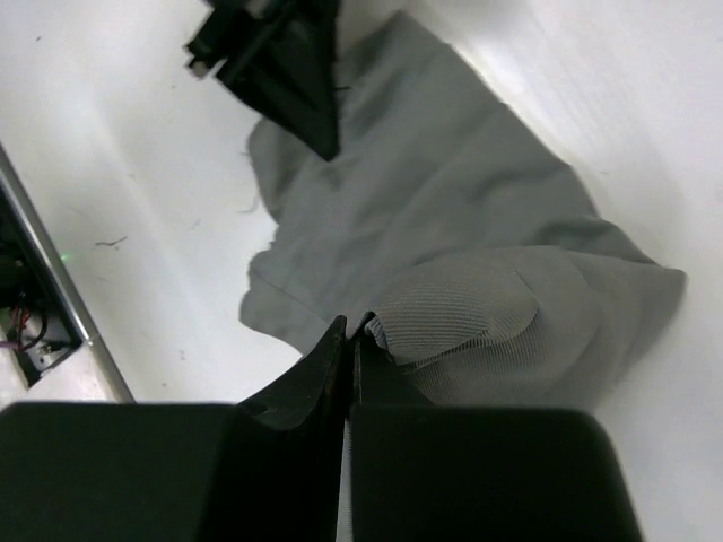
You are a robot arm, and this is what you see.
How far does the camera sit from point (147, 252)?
~0.391 m.

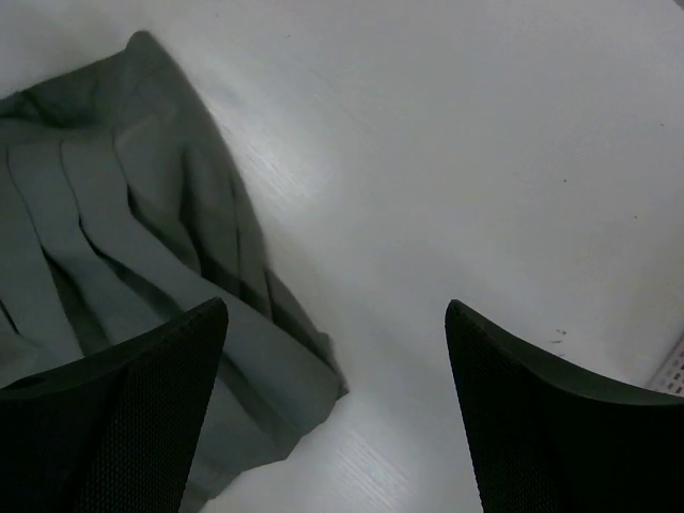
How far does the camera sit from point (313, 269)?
~0.389 m.

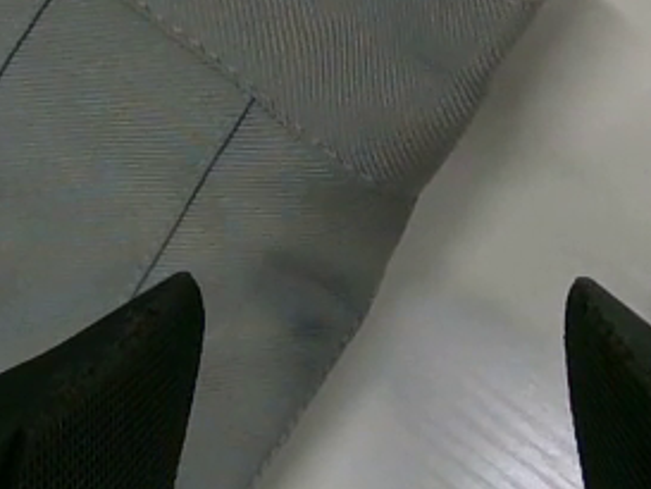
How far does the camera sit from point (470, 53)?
~0.147 m.

